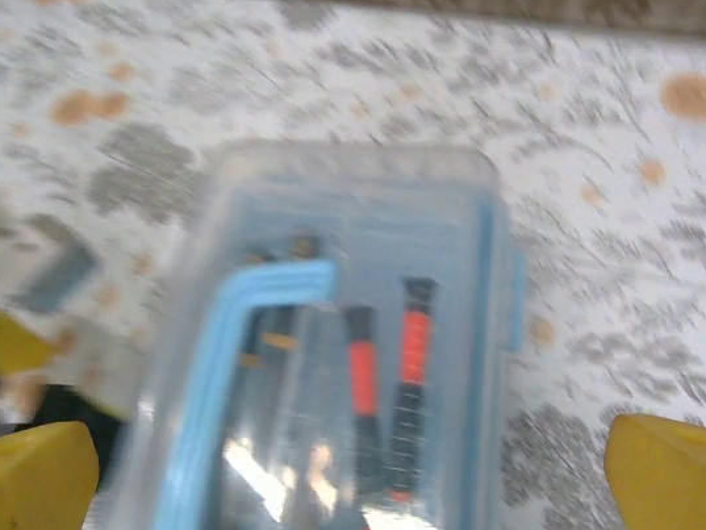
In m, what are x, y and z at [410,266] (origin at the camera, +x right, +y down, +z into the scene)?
(0.028, 0.000, 0.249)

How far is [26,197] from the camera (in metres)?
0.425

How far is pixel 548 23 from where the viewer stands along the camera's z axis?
40.3cm

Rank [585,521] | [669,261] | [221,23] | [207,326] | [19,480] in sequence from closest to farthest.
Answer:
[19,480]
[207,326]
[585,521]
[669,261]
[221,23]

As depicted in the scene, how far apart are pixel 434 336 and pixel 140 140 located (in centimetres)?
31.9

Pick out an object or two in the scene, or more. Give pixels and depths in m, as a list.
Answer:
- blue handle (220, 379): 0.207 m

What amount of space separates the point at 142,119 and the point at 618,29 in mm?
392

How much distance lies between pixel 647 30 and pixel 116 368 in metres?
0.463

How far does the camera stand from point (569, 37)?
383mm

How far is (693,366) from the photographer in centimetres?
28.8

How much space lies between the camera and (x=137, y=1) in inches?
19.43

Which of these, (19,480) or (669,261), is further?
(669,261)

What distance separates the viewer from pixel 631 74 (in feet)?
1.187

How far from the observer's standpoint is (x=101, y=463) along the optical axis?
0.250 meters

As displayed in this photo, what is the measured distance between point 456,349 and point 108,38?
1.493ft

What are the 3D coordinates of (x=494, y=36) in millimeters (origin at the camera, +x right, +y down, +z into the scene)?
(111, -179, 397)

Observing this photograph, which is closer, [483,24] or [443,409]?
[443,409]

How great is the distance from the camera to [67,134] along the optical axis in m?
0.443
